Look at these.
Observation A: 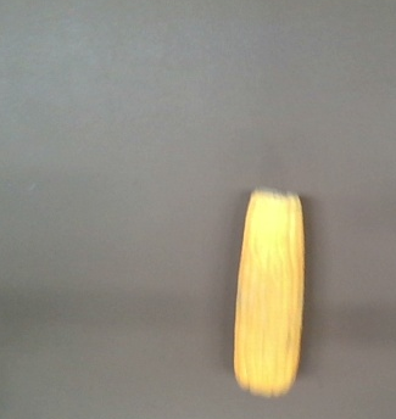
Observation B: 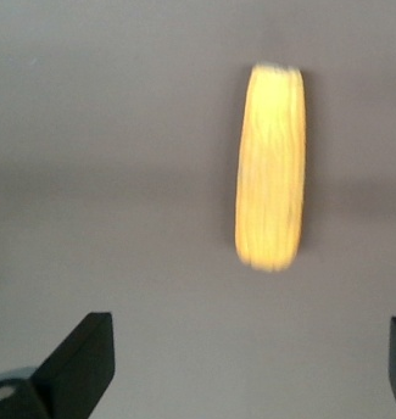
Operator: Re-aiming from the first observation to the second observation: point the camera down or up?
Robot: down
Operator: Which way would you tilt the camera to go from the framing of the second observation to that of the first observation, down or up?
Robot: up
